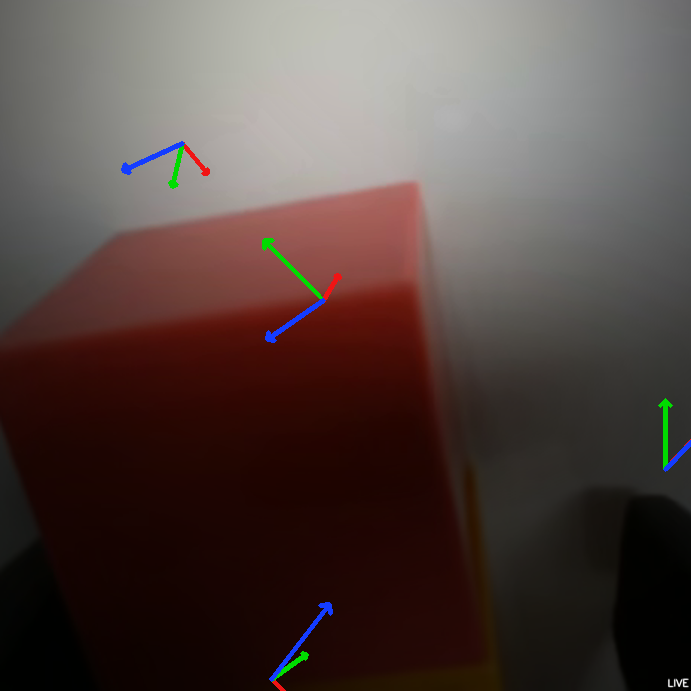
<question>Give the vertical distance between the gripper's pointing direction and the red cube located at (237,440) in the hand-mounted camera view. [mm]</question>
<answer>Up 38 mm</answer>
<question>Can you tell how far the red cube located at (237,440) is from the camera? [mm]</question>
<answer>77 mm</answer>
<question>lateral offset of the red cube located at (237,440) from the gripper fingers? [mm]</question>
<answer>Left 16 mm</answer>
